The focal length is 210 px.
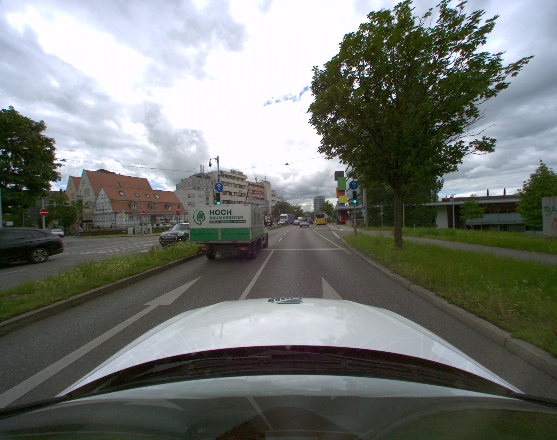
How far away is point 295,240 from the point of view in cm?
1526

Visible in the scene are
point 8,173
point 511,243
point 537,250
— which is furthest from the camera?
point 8,173

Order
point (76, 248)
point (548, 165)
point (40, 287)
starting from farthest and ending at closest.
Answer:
1. point (548, 165)
2. point (76, 248)
3. point (40, 287)

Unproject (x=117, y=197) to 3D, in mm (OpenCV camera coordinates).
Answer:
(-39753, -4943, 50070)

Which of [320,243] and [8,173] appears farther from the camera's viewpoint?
[8,173]

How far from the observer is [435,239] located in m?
12.7

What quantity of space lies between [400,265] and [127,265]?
7535 mm

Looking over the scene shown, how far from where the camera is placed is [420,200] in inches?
1037

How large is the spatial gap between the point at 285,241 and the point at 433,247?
28.8 feet

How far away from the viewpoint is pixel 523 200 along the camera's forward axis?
910 inches

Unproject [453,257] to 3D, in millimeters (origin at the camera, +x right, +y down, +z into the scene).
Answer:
(4962, 1112, 6060)

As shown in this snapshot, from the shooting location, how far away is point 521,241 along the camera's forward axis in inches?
330

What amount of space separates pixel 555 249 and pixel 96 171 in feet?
276

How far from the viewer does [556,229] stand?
11392 millimetres

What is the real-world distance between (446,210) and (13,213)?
59.0 m

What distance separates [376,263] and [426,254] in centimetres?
173

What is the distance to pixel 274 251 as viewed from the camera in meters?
10.1

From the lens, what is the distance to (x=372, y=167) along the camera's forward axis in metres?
7.75

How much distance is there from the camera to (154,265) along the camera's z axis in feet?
21.0

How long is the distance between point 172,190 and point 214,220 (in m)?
68.4

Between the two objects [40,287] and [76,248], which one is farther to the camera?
[76,248]

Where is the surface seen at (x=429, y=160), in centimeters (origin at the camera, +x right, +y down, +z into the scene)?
(546, -215, 775)
